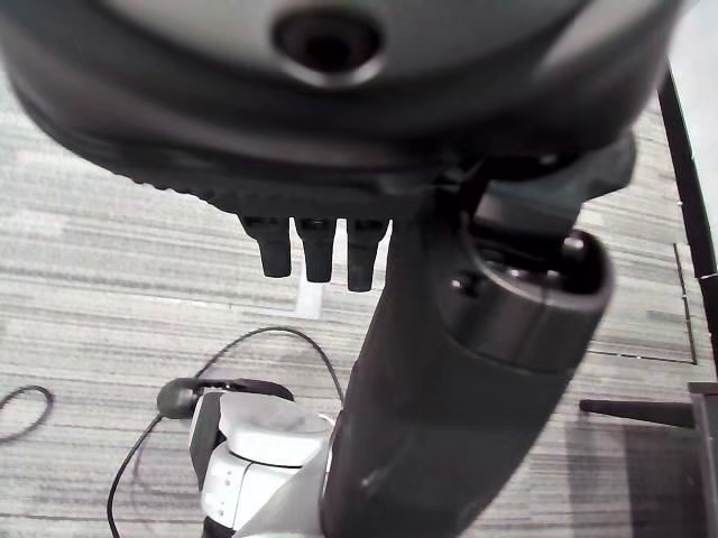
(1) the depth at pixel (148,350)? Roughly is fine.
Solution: 57 cm
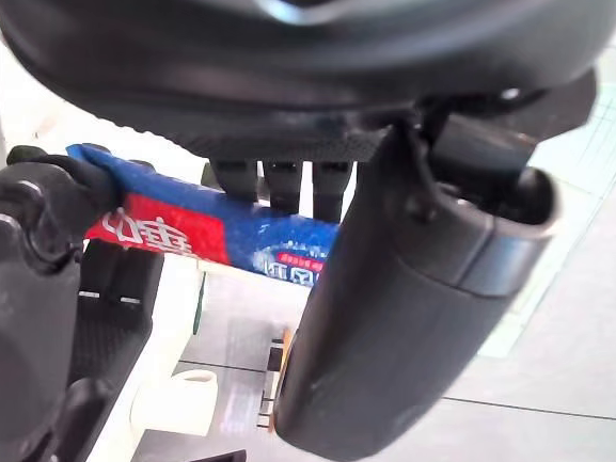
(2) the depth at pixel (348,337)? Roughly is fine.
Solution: 7 cm
